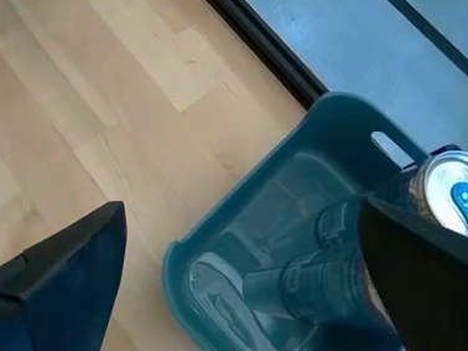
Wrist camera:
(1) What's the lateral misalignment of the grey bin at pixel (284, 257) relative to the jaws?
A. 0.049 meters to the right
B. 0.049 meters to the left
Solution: A
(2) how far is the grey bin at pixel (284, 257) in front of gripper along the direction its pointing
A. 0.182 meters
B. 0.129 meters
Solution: A
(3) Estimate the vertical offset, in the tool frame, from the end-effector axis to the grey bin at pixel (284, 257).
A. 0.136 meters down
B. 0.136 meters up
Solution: A
